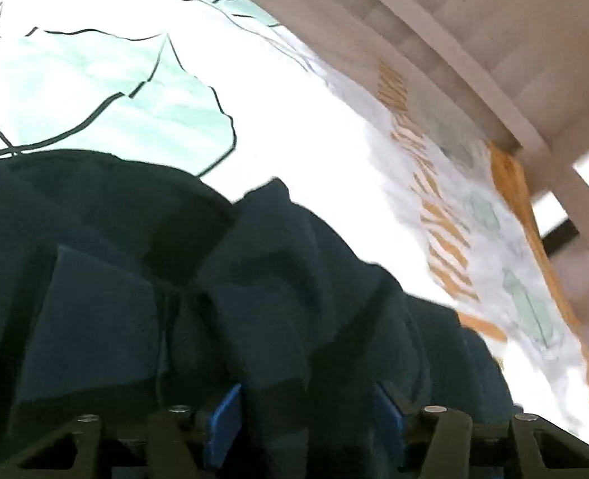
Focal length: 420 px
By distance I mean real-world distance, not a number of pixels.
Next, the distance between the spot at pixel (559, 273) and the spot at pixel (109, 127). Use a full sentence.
The vector from the spot at pixel (559, 273) to the spot at pixel (109, 127) has a length of 105.3 cm.
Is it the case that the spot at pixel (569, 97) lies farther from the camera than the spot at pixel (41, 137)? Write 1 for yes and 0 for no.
1
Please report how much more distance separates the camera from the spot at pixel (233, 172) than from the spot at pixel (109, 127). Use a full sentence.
From the viewpoint, the spot at pixel (233, 172) is farther than the spot at pixel (109, 127) by approximately 5.5 cm.
